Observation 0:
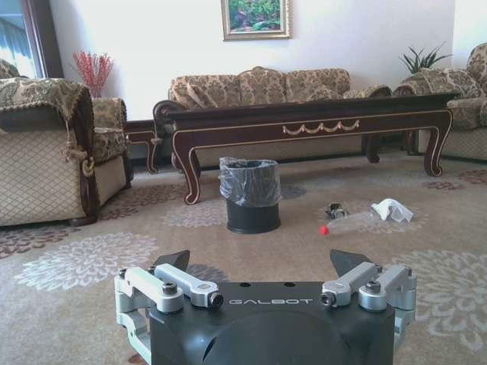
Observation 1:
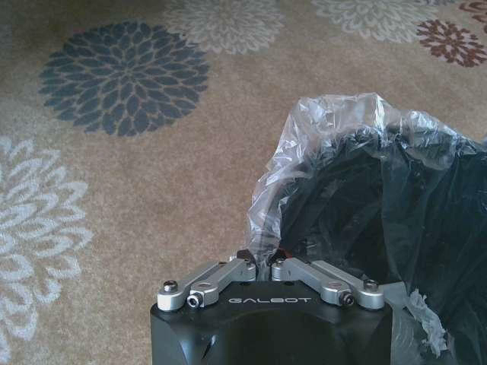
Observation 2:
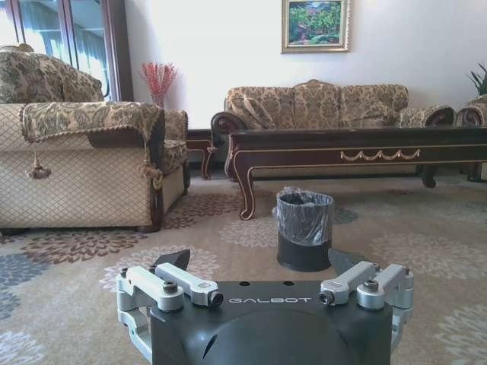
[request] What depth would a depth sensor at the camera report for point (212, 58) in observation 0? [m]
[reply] 3.50 meters
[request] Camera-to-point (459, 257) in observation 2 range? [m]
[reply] 1.20 meters
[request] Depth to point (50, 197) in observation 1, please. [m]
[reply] 0.53 meters
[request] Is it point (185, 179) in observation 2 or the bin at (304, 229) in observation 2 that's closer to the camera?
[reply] the bin at (304, 229) in observation 2
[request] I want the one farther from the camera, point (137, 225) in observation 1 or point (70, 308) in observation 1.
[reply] point (137, 225) in observation 1
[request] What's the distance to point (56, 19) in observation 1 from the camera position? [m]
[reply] 0.75 meters
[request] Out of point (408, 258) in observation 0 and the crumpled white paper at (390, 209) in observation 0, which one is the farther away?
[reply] the crumpled white paper at (390, 209) in observation 0
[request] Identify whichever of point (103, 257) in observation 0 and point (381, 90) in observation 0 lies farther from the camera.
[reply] point (381, 90) in observation 0
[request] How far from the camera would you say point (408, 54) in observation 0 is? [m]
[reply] 3.81 meters
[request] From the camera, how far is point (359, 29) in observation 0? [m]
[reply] 3.67 meters
